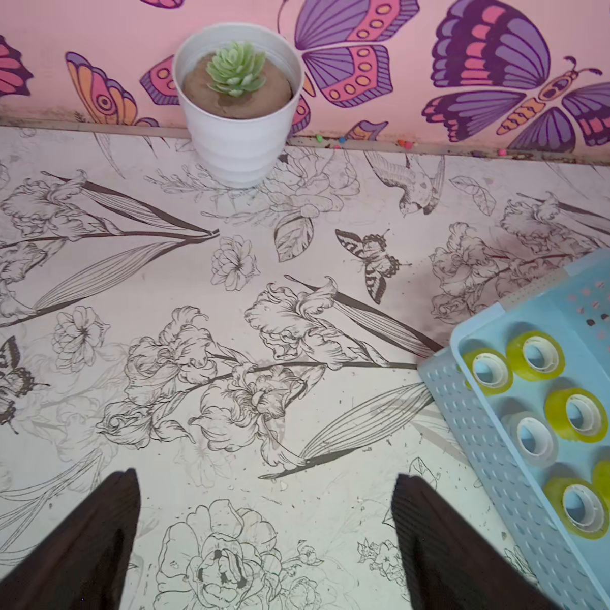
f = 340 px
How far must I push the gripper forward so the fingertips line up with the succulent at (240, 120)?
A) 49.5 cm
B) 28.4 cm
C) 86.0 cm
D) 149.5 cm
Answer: B) 28.4 cm
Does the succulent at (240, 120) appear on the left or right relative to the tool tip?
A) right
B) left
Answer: B) left
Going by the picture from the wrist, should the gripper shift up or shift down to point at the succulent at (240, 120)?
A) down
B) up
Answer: B) up
